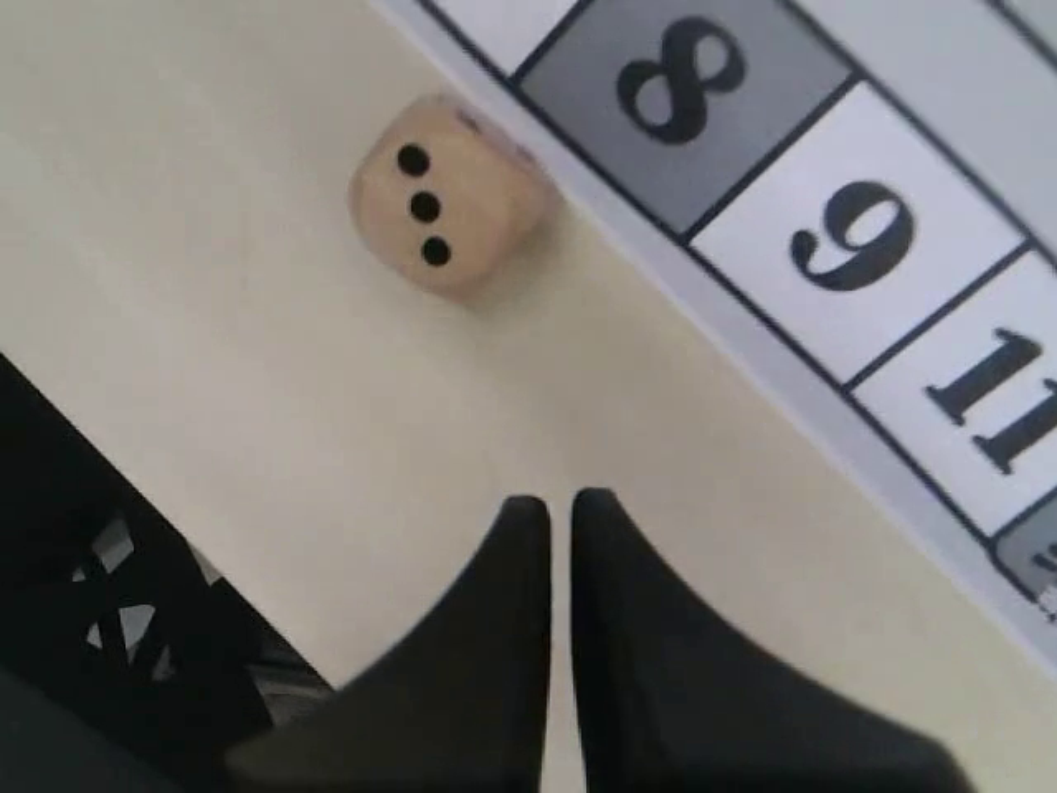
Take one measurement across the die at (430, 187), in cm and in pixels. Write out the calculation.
True size ≈ 3.0 cm
Endpoints: (376, 146), (512, 250)
Size in the image = sqrt((512 - 376)^2 + (250 - 146)^2) = 171 px
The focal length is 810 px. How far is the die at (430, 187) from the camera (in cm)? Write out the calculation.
Depth = focal length * true size / size in the image = 810 * 3.0 / 171 = 14.2 cm
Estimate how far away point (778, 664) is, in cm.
7.1
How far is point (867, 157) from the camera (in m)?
0.157
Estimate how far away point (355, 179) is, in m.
0.144
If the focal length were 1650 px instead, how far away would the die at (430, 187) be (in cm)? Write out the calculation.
Depth = focal length * true size / size in the image = 1650 * 3.0 / 171 = 28.9 cm
